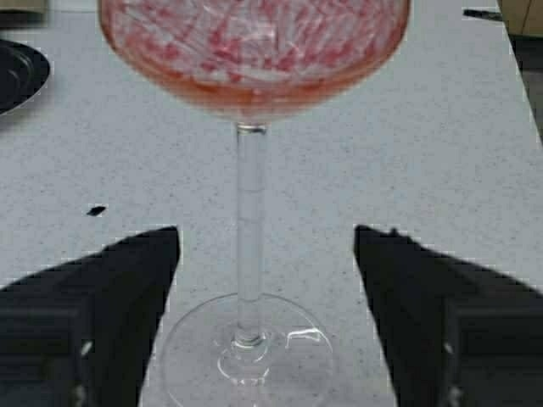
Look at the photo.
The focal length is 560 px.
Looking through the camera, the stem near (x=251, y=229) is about 19 cm away.
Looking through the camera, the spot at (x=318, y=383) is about 22 cm away.
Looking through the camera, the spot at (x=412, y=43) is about 55 cm away.
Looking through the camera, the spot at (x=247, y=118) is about 15 cm away.
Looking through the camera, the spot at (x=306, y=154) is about 37 cm away.
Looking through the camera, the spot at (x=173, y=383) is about 22 cm away.
